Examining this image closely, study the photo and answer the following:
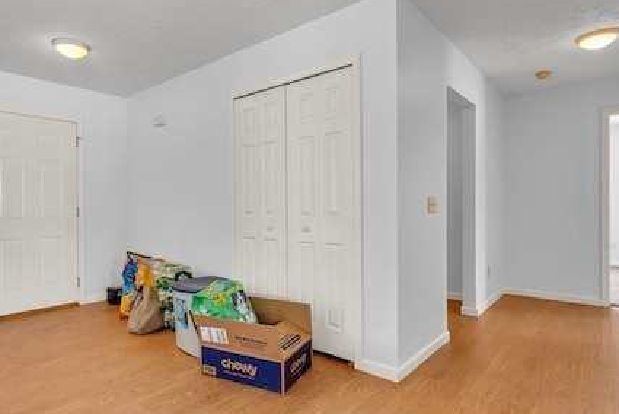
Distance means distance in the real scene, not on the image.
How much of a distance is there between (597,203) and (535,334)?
1.87 m

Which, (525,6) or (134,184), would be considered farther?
(134,184)

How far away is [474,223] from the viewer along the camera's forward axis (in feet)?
13.0

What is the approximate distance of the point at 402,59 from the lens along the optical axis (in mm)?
2482

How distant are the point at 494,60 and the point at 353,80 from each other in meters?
1.86

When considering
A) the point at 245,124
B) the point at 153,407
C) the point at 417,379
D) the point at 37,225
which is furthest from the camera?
the point at 37,225

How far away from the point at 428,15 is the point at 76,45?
2.66m

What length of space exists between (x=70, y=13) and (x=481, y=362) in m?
3.66

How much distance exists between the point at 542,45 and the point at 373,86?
6.01 feet

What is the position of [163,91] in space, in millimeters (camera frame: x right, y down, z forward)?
(-1562, -1232, 4038)

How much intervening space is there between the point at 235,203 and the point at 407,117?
5.19ft

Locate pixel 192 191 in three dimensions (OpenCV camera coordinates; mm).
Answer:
(-1154, -152, 3752)

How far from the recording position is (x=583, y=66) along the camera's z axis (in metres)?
3.95

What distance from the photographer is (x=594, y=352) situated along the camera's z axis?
302cm

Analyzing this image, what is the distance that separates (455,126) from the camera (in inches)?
177

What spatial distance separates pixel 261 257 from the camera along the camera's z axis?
125 inches

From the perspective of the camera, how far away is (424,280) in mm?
2808

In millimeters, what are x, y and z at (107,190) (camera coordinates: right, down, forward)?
(-2376, -197, 4395)

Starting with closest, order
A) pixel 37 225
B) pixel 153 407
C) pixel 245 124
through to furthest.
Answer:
1. pixel 153 407
2. pixel 245 124
3. pixel 37 225

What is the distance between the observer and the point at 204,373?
2.49 metres

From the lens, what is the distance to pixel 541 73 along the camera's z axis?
4.11m

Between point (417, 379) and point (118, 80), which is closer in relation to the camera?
point (417, 379)
